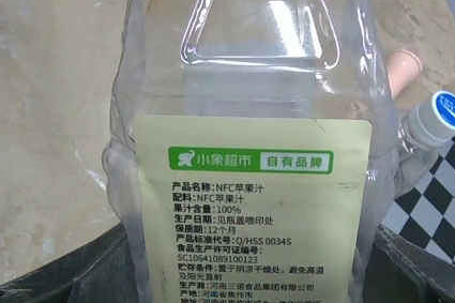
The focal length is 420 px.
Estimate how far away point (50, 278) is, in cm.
8.6
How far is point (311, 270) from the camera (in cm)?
10.6
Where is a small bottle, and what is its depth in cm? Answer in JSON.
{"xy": [439, 118], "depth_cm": 26.0}
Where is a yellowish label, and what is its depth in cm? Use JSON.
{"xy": [252, 200], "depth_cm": 9.8}
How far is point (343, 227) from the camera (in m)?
0.101
